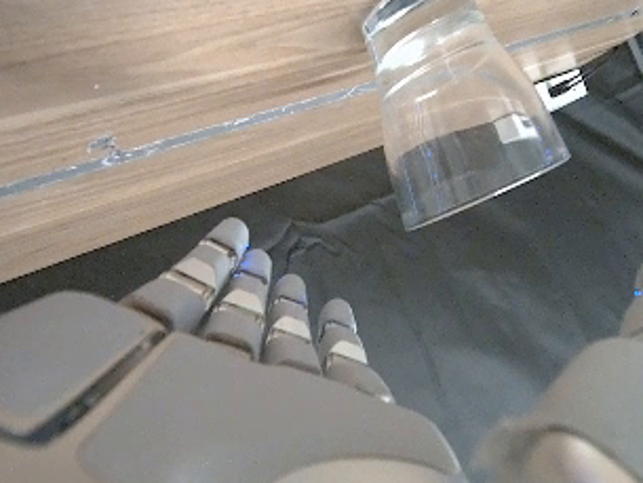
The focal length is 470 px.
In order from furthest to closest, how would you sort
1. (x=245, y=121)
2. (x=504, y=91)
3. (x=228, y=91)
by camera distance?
1. (x=245, y=121)
2. (x=228, y=91)
3. (x=504, y=91)

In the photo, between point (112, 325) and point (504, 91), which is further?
point (504, 91)

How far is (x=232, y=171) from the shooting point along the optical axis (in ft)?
1.454

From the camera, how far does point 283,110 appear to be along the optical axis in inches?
13.25

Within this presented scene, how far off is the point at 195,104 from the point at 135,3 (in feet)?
0.333

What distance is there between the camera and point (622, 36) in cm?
68.5

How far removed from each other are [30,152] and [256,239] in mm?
354

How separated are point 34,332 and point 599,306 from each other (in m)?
0.879

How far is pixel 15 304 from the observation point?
470mm

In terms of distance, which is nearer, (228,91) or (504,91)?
(504,91)

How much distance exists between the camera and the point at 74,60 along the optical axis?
0.175m

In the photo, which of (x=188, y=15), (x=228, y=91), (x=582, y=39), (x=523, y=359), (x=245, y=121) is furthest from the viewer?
(x=523, y=359)

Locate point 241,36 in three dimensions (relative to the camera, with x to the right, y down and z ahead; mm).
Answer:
(-34, -82, 208)

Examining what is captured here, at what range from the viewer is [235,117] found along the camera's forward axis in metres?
0.306

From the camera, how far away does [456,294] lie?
26.52 inches

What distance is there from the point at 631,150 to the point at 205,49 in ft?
3.020

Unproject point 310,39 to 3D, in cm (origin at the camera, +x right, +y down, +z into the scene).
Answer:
(-0.5, -9.4, 24.0)

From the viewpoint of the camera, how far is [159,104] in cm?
24.1

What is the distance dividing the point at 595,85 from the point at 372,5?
808 mm

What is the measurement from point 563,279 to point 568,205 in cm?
12.5

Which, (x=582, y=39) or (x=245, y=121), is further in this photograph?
(x=582, y=39)

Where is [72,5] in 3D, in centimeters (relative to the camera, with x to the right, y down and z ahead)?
(-7.4, -6.6, 14.7)

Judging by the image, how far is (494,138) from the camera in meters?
0.211
